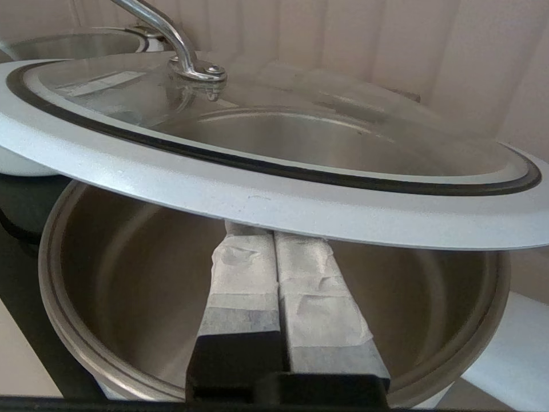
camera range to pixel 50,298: 8 inches
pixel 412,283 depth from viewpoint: 12 inches
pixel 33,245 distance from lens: 16 inches
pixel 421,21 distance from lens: 16 inches
